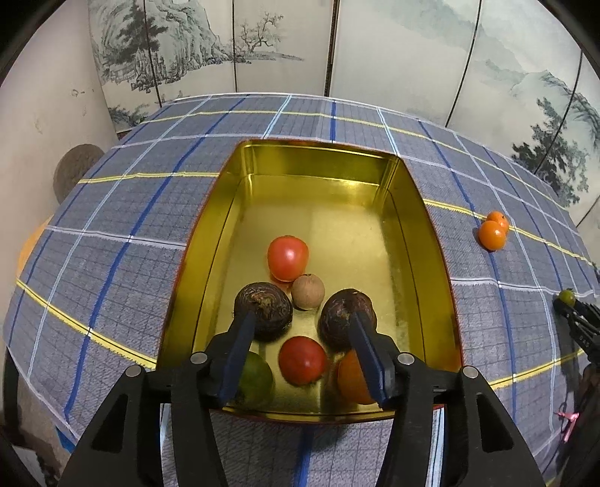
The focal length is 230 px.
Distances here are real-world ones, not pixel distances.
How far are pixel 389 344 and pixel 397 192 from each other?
0.187 metres

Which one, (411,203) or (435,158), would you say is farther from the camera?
(435,158)

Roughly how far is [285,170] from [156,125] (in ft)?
1.177

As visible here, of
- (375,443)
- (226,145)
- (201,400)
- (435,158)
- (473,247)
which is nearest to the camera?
(201,400)

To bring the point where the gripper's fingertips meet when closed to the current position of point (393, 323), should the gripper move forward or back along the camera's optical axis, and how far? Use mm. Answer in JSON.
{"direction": "forward", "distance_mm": 34}

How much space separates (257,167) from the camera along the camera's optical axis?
0.243 m

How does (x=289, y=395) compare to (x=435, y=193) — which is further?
(x=435, y=193)

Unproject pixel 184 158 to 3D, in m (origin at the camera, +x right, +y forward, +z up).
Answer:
(-0.167, 0.281, 0.137)

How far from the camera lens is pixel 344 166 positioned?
23.9 cm

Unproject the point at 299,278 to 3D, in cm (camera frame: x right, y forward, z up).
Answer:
(-0.1, 16.0, -1.8)

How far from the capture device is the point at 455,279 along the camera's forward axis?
0.629 ft

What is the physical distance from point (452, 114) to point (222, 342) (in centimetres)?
101.5

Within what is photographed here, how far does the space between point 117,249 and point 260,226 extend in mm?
160

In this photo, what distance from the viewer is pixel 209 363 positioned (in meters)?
0.071

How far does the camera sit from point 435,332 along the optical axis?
138 mm

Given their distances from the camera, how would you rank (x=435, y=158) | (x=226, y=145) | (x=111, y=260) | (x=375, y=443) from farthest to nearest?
(x=435, y=158)
(x=226, y=145)
(x=111, y=260)
(x=375, y=443)

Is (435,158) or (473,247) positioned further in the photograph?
(435,158)

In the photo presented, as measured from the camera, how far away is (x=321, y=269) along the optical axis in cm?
18.9

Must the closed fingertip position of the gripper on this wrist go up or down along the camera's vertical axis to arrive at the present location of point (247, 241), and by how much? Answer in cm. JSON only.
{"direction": "up", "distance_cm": 4.6}

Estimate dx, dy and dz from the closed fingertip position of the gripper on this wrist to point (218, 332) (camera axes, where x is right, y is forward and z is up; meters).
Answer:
(-0.060, 0.023, -0.023)

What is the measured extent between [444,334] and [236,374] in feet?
0.430

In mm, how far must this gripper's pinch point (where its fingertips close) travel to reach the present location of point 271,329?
26

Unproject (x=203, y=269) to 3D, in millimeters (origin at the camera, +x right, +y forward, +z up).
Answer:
(-74, 164, -13)

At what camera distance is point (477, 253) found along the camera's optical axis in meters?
0.211

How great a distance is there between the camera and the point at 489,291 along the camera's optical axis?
18.2cm

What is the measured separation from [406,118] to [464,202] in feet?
0.971

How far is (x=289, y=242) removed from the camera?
167 millimetres
